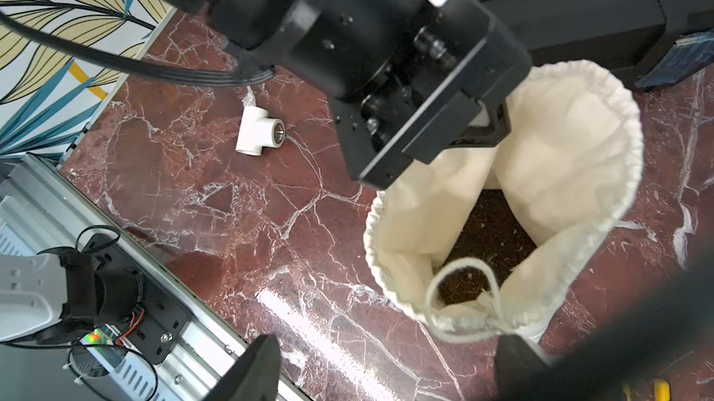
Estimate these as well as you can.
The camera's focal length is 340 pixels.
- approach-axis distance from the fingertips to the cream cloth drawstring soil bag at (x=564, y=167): 4.1 inches
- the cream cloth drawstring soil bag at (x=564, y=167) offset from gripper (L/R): 3.8 inches to the right
